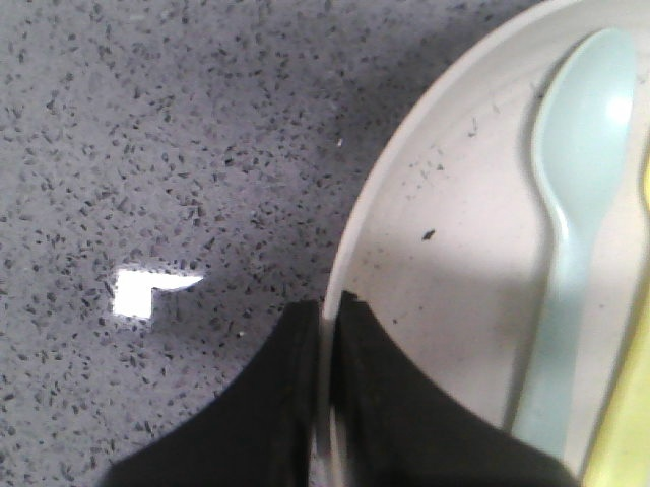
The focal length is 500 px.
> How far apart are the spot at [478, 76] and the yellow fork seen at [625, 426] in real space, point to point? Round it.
13cm
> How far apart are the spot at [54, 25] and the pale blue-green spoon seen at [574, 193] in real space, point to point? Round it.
17cm
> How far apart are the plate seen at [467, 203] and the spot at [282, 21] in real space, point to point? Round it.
8cm
